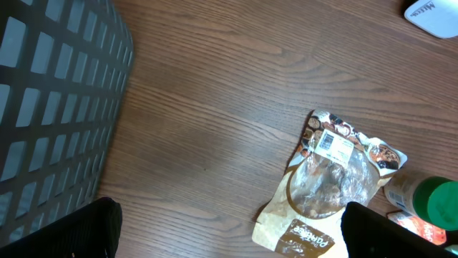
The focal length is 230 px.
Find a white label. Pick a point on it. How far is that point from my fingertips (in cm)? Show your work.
Where the fingertips would meet: pixel (227, 212), depth ≈ 9.5 cm
White label: pixel (334, 147), depth ≈ 34.7 cm
Ahead = object depth − fingertip depth = 34.7 − 9.5 = 25.2 cm
Right of the fingertips ≈ 15.7 cm
Down from the fingertips ≈ -0.8 cm
Total distance = √(ahead² + right² + down²) = √(25.2² + 15.7² + (-0.8)²) = 29.7 cm
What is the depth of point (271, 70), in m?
0.367
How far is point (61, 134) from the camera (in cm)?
20.6
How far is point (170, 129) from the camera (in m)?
0.365
